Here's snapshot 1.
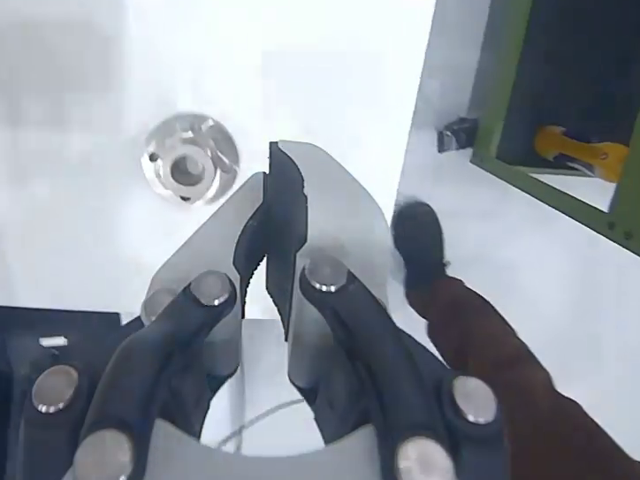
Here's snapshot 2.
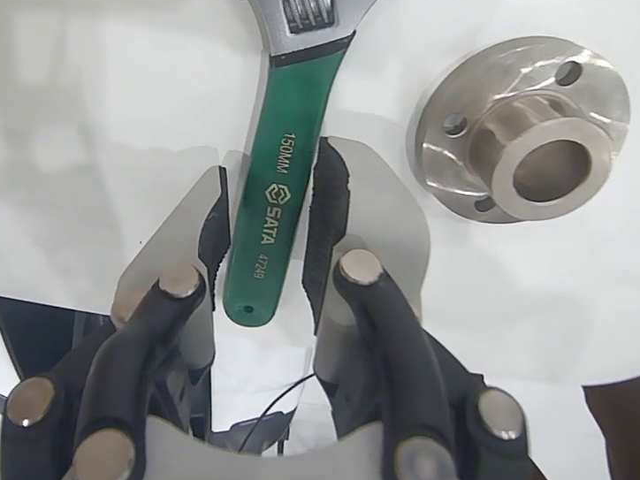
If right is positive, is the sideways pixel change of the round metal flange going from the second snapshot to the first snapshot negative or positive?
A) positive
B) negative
B

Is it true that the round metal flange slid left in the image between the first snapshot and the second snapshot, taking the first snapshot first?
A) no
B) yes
A

